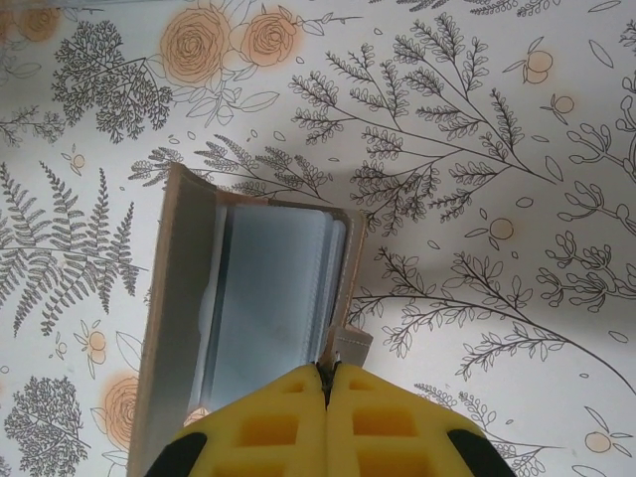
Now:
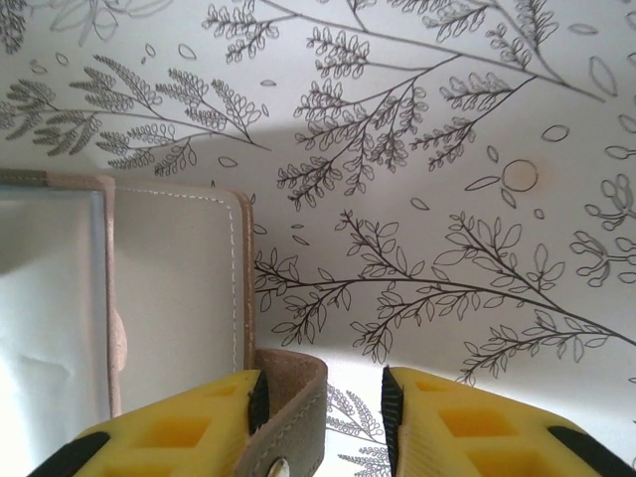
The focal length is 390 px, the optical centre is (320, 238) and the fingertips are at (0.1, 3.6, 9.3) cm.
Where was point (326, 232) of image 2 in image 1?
[368, 261]
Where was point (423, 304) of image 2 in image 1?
[434, 315]
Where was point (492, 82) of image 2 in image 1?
[483, 168]
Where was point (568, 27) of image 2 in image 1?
[531, 137]
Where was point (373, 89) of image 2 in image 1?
[404, 168]
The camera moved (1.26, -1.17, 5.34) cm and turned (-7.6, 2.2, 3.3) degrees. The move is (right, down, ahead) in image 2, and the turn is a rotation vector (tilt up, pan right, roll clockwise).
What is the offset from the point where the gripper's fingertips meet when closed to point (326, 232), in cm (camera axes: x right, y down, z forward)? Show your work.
Match in image 1: (368, 261)
Lens distortion: small
Without the rotation = (368, 261) rotated by (7.6, -2.2, -3.3) degrees = (353, 207)
Shift in x = 353 − 326 = 27 px
Pixels from centre = 353 − 320 = 33 px
Depth = (focal length × move right − pixels from centre × move ahead) ÷ shift = (390 × 1.26 − 33 × 5.34) ÷ 27 = (491.4 − 176.22) ÷ 27 = 315.18 ÷ 27 = 11.7 cm
Right of the camera = (x − centre x) × depth ÷ focal length = (326 − 320) × 11.7 ÷ 390 = 0.2 cm
Down from the camera = (y − centre y) × depth ÷ focal length = (232 − 238) × 11.7 ÷ 390 = -0.2 cm
Offset = (right, down, depth) − fingertips = (0.2, -0.2, 11.7) − (0.1, 3.6, 9.3) = (0.1, -3.8, 2.4) cm
Between the fingers? no
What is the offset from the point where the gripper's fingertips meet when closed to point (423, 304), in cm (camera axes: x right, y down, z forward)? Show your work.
Match in image 1: (434, 315)
Lens distortion: small
Without the rotation = (434, 315) rotated by (7.6, -2.2, -3.3) degrees = (419, 256)
Shift in y = 256 − 304 = -48 px
Pixels from centre = 256 − 238 = 18 px
Depth = (focal length × move down − pixels from centre × move ahead) ÷ shift = (390 × (-1.17) − 18 × 5.34) ÷ (-48) = (-456.3 − 96.12) ÷ (-48) = -552.42 ÷ (-48) = 11.5 cm
Right of the camera = (x − centre x) × depth ÷ focal length = (423 − 320) × 11.5 ÷ 390 = 3.0 cm
Down from the camera = (y − centre y) × depth ÷ focal length = (304 − 238) × 11.5 ÷ 390 = 1.9 cm
Offset = (right, down, depth) − fingertips = (3.0, 1.9, 11.5) − (0.1, 3.6, 9.3) = (2.9, -1.7, 2.2) cm
Between the fingers? no
